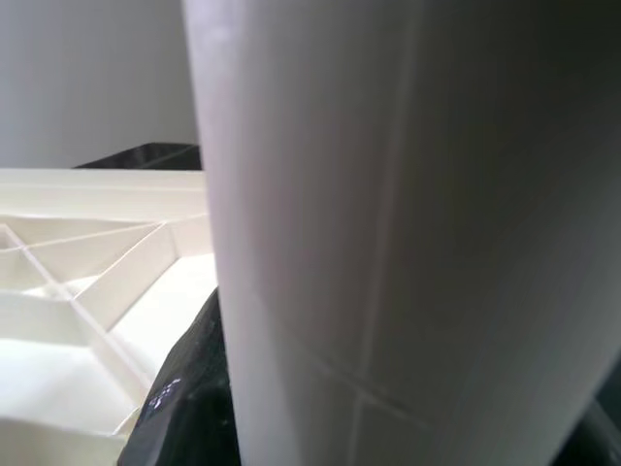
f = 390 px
distance from camera to the spot at [466, 384], in centimeters? -> 5.9 centimetres.
Estimate how far from the lens the spot at [549, 368] is. I need it in centimeters. -> 6.0 centimetres.
Estimate depth: the spot at [439, 52]. I need it in centimeters. -> 4.4 centimetres.
what depth is the spot at [461, 405] at
I need it in centimeters. -> 6.1 centimetres.
Based on this photo, what's the distance between the spot at [357, 390] and the spot at [466, 384], in centimeters? -> 1.6 centimetres.
How far is the spot at [506, 410] from where the picture was taken, in centimeters? -> 6.2 centimetres.
How far is the spot at [357, 390] from where the picture was taken, in centimeters? -> 6.1 centimetres.
